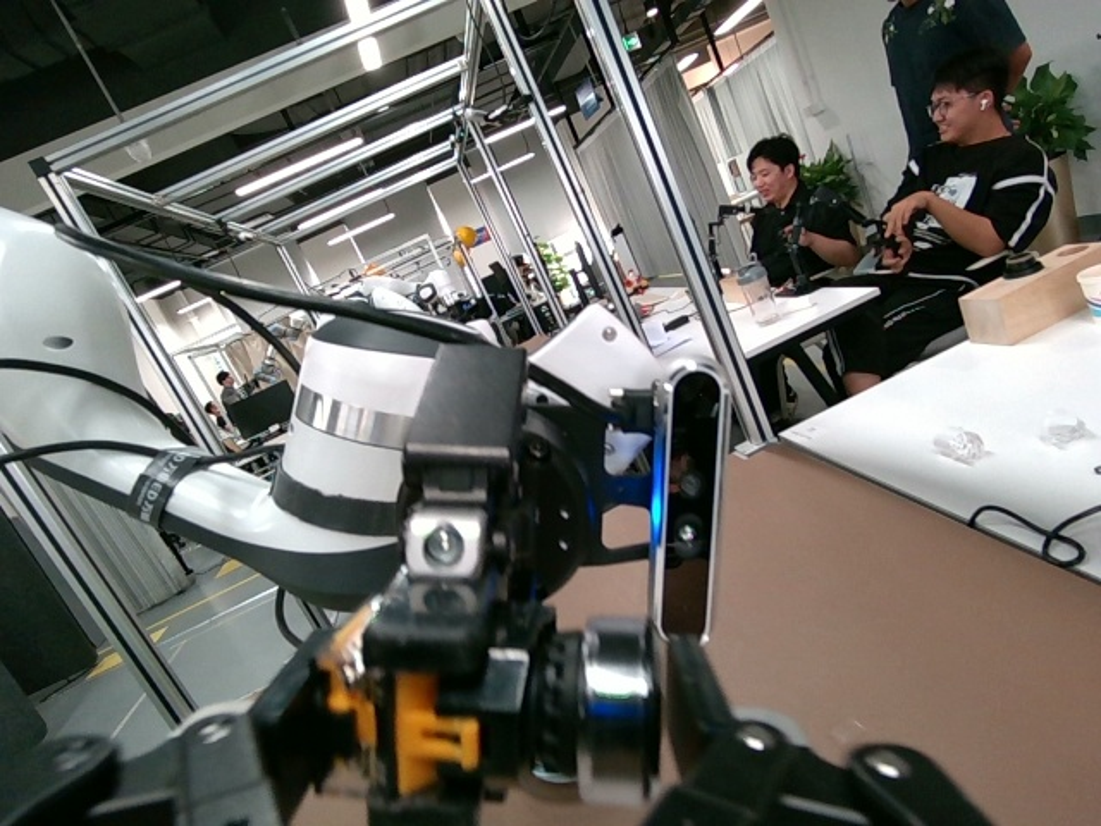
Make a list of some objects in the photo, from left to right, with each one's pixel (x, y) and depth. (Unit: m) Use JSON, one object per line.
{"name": "clear plastic bottle", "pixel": [761, 289], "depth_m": 2.262}
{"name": "wooden block", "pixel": [1003, 310], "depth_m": 1.189}
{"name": "black cable", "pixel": [1057, 534], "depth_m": 0.706}

